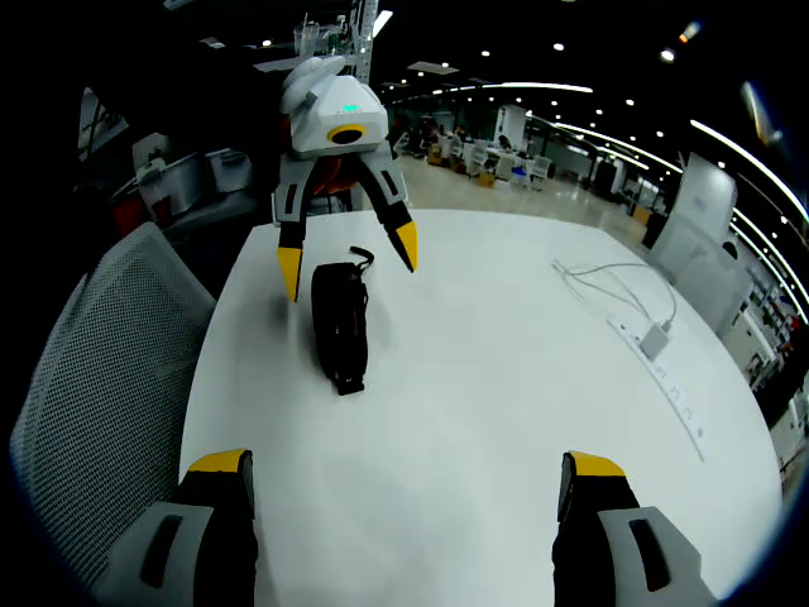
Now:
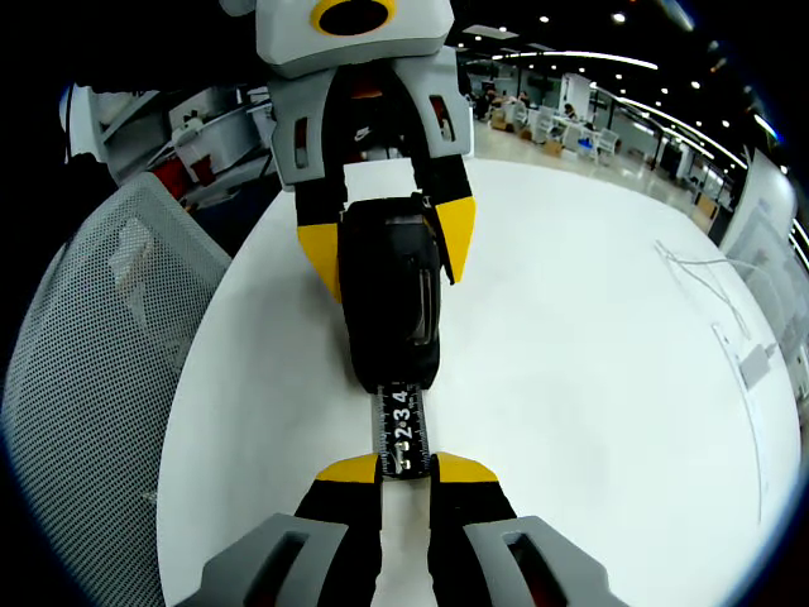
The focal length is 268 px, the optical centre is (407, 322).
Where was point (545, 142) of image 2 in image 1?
[479, 174]
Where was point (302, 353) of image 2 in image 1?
[285, 358]
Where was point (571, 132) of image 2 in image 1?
[505, 162]
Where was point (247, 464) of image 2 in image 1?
[254, 430]
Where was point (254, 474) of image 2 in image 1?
[260, 436]
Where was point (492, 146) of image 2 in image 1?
[427, 181]
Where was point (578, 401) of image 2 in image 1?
[467, 372]
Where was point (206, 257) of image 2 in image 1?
[195, 295]
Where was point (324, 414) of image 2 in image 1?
[304, 391]
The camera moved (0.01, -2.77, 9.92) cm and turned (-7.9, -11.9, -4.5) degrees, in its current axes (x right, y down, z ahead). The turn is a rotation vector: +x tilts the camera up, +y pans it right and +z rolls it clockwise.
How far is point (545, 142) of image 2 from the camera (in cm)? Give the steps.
In image 1: (479, 174)
Lens distortion: too large to triangulate
Estimated depth ≈ 276.9 cm
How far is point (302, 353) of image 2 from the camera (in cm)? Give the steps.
In image 1: (285, 358)
Lens distortion: too large to triangulate
Estimated depth ≈ 16.6 cm
